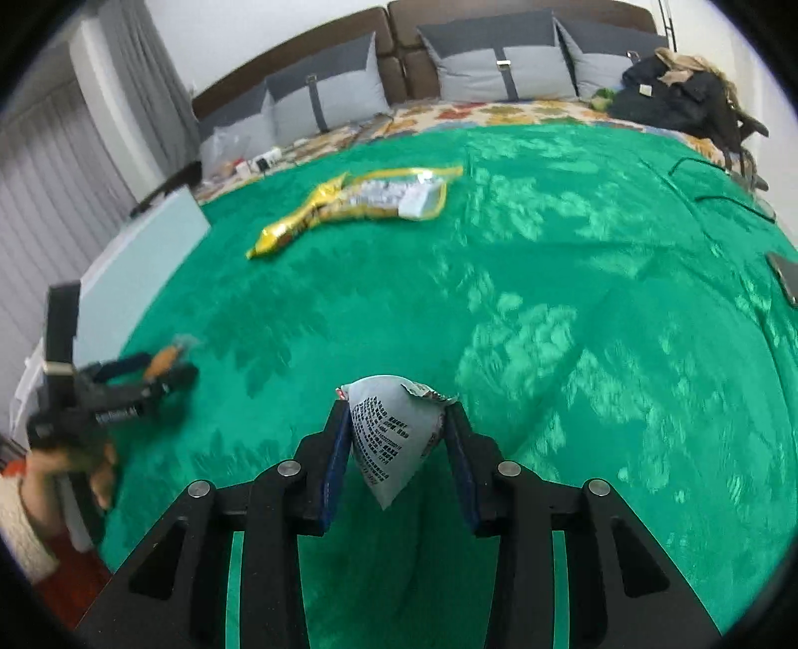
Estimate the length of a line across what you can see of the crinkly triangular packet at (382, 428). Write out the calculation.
True size ≈ 3.5 cm
Endpoints: (348, 404), (425, 459)
Size in pixels = √((425 - 348)² + (459 - 404)²) = 95 px
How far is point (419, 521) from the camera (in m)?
0.114
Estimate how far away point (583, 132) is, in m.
0.359
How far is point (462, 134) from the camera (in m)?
0.427
